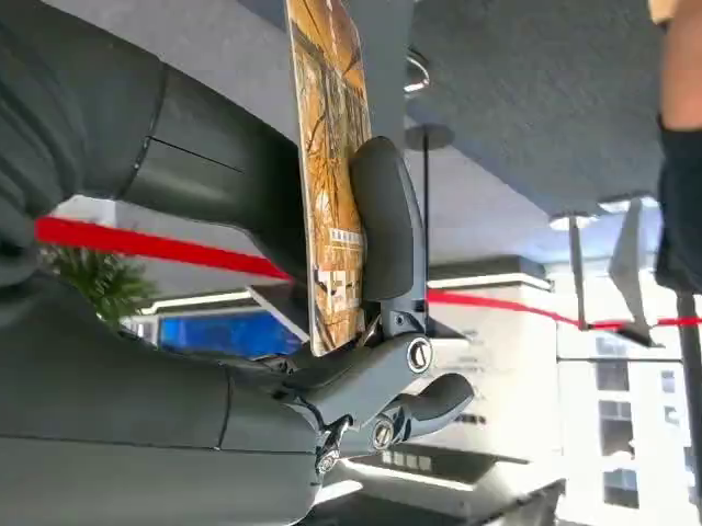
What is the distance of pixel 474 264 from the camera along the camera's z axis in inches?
199.59

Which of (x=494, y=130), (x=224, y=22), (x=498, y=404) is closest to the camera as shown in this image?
(x=224, y=22)

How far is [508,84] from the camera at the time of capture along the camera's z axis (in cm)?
186.5

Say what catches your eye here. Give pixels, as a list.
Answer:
- card (329,164)

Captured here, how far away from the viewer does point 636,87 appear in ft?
5.968

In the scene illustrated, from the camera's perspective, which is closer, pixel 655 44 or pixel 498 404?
pixel 655 44

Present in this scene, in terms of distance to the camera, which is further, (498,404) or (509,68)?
(498,404)

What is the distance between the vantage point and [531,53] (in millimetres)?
1656

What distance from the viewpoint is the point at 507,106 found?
202.5cm

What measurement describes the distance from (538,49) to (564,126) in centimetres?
64.4

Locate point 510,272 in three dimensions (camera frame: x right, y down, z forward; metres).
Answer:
(1.655, 0.096, 4.857)

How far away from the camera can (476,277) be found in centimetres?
506.4

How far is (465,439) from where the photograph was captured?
457.0 centimetres

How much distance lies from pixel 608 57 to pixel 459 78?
531mm

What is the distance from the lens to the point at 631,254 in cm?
301.2

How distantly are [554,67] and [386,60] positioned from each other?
0.840 metres

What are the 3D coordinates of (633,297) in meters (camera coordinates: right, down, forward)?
(1.780, 0.217, 2.907)

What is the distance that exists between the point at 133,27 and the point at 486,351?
4.069 metres
